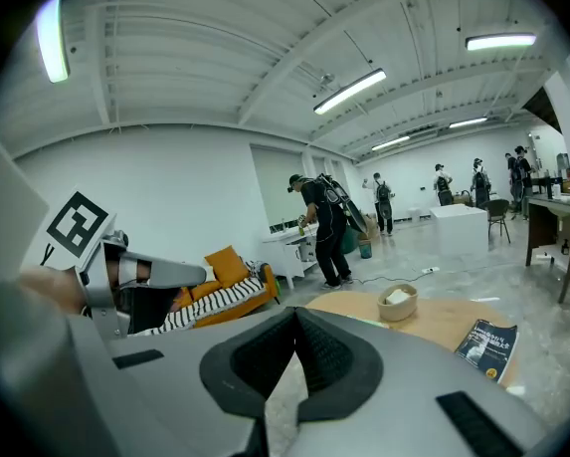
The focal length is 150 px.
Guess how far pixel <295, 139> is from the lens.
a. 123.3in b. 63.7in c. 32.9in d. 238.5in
a. 123.3in
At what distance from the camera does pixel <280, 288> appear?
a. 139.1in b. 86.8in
b. 86.8in
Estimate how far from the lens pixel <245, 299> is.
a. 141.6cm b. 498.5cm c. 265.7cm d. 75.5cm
a. 141.6cm
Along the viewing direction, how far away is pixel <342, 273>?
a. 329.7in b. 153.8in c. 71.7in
c. 71.7in
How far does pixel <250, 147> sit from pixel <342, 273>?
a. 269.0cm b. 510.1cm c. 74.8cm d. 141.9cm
a. 269.0cm
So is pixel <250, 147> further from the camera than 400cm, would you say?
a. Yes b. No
b. No
